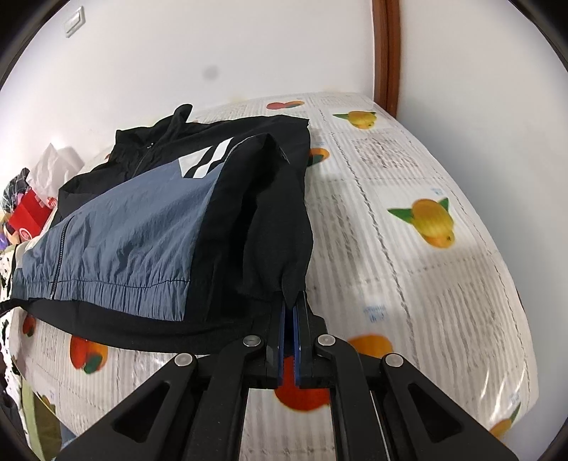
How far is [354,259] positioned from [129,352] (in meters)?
0.208

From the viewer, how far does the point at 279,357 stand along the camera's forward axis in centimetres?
7.1

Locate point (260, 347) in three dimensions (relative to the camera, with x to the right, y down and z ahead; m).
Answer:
(-0.008, 0.039, 0.071)

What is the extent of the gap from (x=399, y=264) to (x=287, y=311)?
0.341 ft

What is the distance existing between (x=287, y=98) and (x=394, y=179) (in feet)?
1.210

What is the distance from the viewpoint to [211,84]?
1.390 ft

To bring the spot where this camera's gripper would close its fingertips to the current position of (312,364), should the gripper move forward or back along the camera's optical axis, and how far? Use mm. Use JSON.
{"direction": "back", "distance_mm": 61}

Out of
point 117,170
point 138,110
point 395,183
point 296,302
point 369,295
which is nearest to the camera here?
point 296,302

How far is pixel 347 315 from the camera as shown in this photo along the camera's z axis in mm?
137

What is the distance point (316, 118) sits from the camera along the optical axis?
0.331m

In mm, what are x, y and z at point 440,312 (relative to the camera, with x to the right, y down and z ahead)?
(117, 54, 124)

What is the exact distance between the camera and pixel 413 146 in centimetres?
25.6

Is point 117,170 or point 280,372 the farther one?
point 117,170

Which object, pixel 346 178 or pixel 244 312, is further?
pixel 346 178

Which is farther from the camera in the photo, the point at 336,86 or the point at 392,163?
the point at 336,86

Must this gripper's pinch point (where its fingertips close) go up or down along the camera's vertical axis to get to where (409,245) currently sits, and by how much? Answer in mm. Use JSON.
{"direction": "up", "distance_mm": 32}

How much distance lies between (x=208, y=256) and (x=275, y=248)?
0.044 metres

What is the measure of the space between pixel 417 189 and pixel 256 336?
22.2 cm

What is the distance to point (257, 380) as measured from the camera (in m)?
0.063

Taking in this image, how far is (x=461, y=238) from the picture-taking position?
157 mm

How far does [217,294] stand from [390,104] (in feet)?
1.966

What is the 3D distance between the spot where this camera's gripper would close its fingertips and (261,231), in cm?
4.4

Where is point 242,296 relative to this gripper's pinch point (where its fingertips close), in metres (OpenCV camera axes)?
(-0.027, -0.001, 0.004)

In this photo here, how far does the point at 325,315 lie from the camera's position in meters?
0.139

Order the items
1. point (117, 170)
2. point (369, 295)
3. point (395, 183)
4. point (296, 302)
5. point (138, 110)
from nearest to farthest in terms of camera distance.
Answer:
point (296, 302) → point (369, 295) → point (395, 183) → point (117, 170) → point (138, 110)

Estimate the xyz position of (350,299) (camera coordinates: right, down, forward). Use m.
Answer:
(0.047, 0.042, 0.144)

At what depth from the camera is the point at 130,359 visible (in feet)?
0.424
